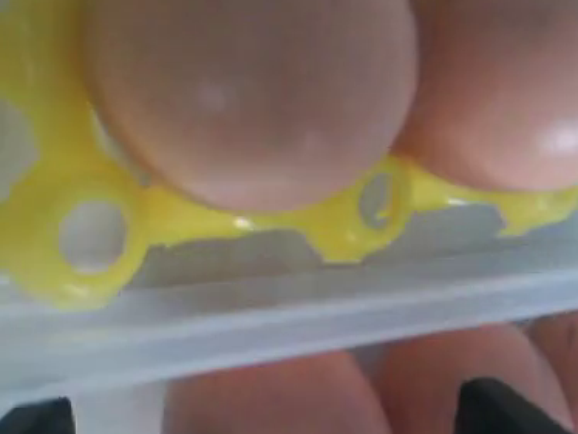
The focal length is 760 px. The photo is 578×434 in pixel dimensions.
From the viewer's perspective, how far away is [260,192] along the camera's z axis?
0.332 ft

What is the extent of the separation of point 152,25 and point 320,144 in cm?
2.6

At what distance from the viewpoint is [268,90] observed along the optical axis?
93mm

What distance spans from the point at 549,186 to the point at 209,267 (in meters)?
0.07

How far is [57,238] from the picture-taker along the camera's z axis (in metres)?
0.10

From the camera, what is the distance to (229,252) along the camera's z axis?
0.16m

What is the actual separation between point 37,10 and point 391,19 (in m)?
0.05

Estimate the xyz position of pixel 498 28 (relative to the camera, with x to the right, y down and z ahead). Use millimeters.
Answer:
(31, -28, 115)

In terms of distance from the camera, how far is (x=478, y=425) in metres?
0.11

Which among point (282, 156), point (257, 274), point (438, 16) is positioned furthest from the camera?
point (257, 274)

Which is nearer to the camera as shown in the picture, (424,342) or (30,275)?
(30,275)

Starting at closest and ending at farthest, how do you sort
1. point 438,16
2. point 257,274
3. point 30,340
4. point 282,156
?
1. point 282,156
2. point 438,16
3. point 30,340
4. point 257,274

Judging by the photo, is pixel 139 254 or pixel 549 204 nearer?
pixel 139 254

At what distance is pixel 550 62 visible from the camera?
115 millimetres

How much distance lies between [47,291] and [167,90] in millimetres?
32

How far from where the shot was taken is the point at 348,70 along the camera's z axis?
0.312 feet

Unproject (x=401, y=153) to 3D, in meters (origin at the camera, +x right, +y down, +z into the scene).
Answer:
(0.019, -0.011, 0.129)

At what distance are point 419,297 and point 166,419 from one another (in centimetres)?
8.1

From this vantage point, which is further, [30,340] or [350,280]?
[350,280]

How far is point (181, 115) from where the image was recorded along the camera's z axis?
0.309ft

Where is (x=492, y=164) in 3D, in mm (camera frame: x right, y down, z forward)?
(32, -8, 122)

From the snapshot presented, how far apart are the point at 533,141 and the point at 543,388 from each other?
0.185 ft

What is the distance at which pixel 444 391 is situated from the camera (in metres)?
0.15
